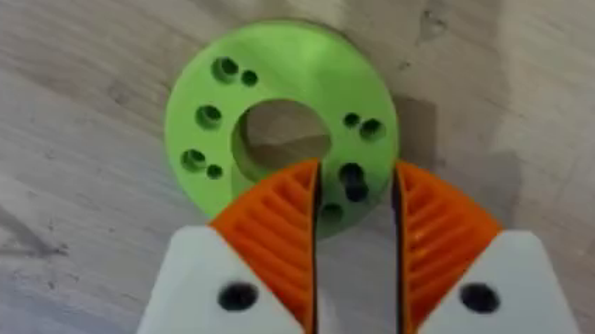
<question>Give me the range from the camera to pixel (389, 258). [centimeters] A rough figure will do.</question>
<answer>23 centimeters</answer>
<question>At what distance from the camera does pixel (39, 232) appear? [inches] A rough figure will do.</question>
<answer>10 inches</answer>
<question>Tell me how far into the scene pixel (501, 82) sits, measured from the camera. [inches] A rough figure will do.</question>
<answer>8 inches</answer>
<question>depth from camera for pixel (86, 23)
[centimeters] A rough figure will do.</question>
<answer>20 centimeters</answer>
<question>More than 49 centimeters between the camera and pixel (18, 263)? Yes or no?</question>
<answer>No</answer>
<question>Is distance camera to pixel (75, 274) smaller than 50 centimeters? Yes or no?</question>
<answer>Yes</answer>
